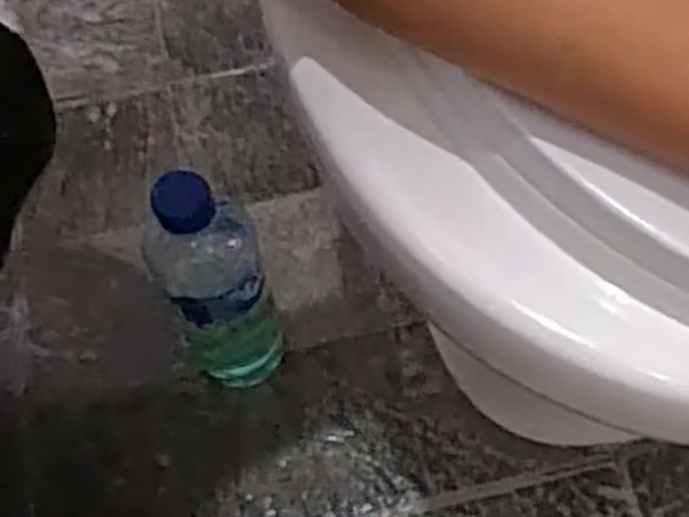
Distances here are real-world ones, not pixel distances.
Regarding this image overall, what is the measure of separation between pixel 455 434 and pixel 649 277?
16.08 inches

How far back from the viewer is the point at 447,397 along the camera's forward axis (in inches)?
27.16

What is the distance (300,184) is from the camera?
2.539 ft

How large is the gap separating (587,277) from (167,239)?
35.6 cm

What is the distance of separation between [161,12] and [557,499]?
0.546 meters

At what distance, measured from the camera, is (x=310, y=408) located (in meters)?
0.697

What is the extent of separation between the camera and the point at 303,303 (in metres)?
0.738

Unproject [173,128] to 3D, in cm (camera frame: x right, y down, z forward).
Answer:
(-14.2, -10.8, 81.5)

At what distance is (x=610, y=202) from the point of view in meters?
0.278

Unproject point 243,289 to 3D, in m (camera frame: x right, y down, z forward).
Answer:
(-0.059, 0.019, 0.571)

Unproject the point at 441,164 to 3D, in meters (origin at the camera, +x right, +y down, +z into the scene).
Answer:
(0.033, -0.032, 0.324)

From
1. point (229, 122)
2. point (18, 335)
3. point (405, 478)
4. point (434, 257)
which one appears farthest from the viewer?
point (229, 122)

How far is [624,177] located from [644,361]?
2.31 inches

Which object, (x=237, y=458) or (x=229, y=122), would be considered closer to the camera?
(x=237, y=458)

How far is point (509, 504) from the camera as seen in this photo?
649 millimetres

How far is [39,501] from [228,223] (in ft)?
0.783

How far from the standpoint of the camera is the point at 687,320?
0.289m

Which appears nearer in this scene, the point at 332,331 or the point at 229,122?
the point at 332,331

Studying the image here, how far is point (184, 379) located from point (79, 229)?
0.501ft

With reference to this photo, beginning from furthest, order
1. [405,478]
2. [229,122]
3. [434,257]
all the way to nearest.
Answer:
[229,122] > [405,478] > [434,257]

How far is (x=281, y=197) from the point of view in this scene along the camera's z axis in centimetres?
77.3

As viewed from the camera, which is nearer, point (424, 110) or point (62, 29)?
point (424, 110)

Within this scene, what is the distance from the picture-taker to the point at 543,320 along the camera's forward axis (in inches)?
11.82
